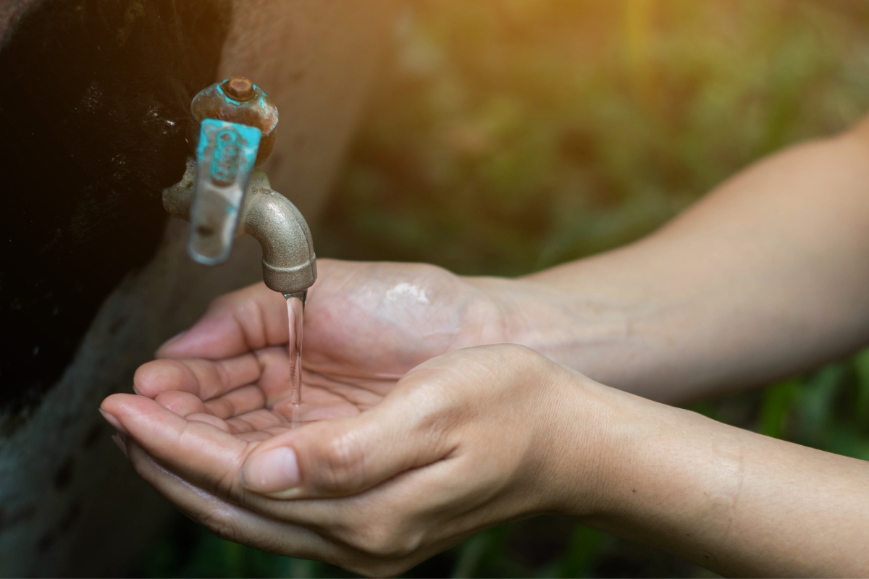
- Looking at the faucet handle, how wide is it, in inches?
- 0.6 inches
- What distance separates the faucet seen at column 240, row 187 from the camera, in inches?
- 11.6 inches
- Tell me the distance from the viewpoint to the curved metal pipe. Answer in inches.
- 13.3 inches
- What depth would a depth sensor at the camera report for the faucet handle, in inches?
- 11.5 inches
